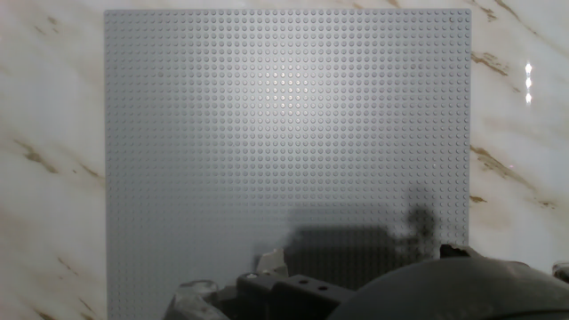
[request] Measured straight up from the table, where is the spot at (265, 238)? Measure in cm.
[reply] approximately 0.0 centimeters
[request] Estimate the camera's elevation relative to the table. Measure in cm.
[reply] approximately 42.4 centimeters
